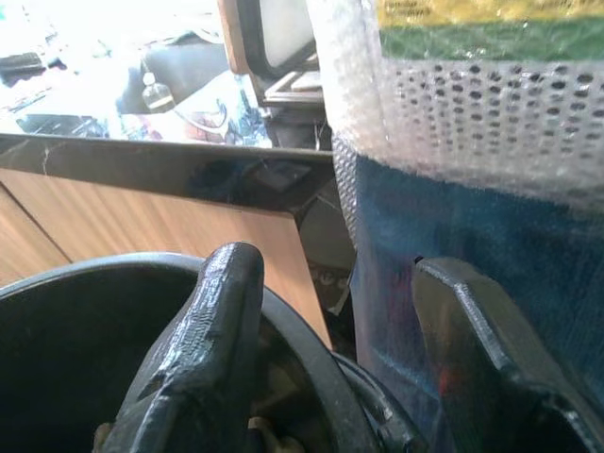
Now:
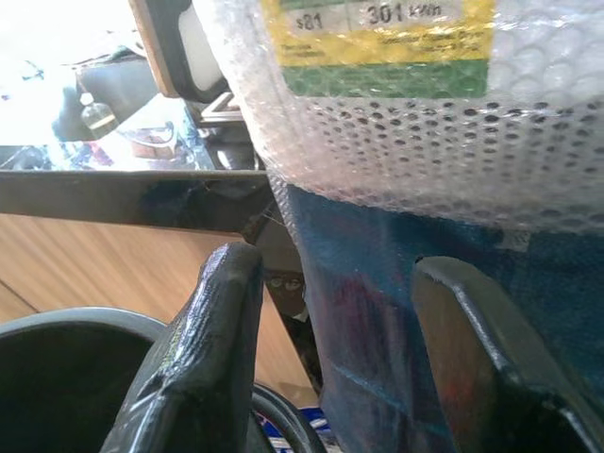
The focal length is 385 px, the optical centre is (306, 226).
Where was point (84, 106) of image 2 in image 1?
[146, 85]
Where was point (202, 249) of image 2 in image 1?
[249, 229]
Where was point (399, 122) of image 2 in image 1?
[499, 89]
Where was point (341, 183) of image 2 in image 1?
[420, 157]
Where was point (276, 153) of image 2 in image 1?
[355, 121]
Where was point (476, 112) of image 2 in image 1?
[592, 78]
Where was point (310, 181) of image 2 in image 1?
[386, 153]
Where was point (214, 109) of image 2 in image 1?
[278, 89]
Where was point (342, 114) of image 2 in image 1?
[436, 80]
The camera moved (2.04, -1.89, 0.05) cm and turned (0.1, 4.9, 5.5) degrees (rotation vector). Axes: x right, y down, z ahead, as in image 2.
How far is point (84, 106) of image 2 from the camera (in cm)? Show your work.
Same point in image 1: (146, 85)
Lens distortion: small
With the camera's turn undone = (146, 85) rotated by (-0.1, -4.9, -5.5) degrees = (92, 98)
Disparity in x = 92 − 84 = 8 px, too small to triangulate
Depth ≈ 96.2 cm
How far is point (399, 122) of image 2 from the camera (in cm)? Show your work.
Same point in image 1: (499, 89)
Lens distortion: small
With the camera's turn undone = (499, 89) rotated by (-0.1, -4.9, -5.5) degrees = (446, 79)
Disparity in x = 446 − 399 = 47 px
Pixels from centre = 446 − 306 = 140 px
Depth = (focal length × move right − pixels from centre × move ahead) ÷ disparity = (385 × 2.04 − 140 × 0.05) ÷ 47 = (785.4 − 7) ÷ 47 = 778.4 ÷ 47 = 16.6 cm
